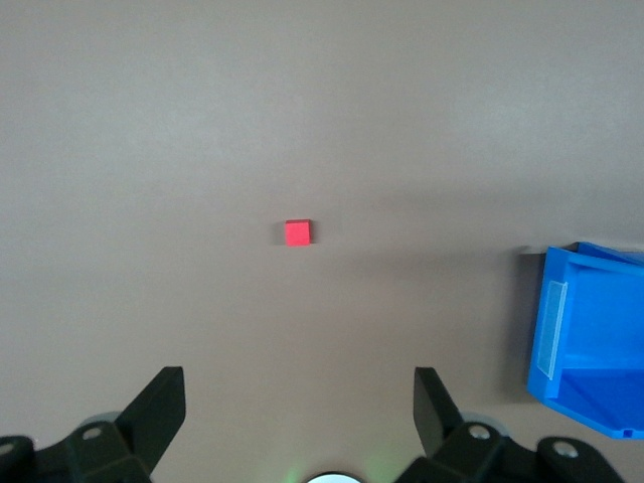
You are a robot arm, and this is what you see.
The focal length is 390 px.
(1) Can you tell how far the red cube seen at (297, 231) is from the camera?
Solution: Close to 57.8 centimeters.
(2) Which would the camera see as farther away: pixel (290, 459) or pixel (5, 188)?
Solution: Pixel (290, 459) is more distant.
(3) Is distance camera to pixel (203, 123) smaller than 34 centimeters? True or false?
Solution: False.
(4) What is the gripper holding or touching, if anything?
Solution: The gripper isn't holding or touching anything.
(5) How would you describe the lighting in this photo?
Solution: Soft and slightly dim
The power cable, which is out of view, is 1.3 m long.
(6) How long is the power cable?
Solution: The power cable is 1.3 m long.
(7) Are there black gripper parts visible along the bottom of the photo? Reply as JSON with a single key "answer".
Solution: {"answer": "yes"}
(8) Please tell me the depth of pixel (63, 169) as seen from the camera.
Solution: About 58.3 centimeters from the camera.
